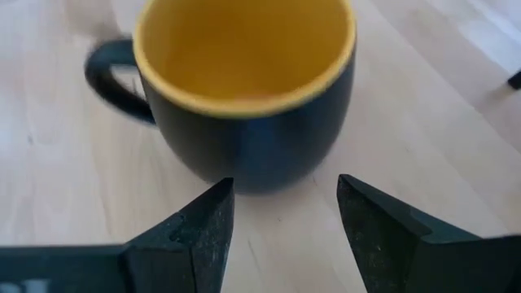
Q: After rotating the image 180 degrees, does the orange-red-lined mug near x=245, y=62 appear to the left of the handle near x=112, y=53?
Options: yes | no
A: yes
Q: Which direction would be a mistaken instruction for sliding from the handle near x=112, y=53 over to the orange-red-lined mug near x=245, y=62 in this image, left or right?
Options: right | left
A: left
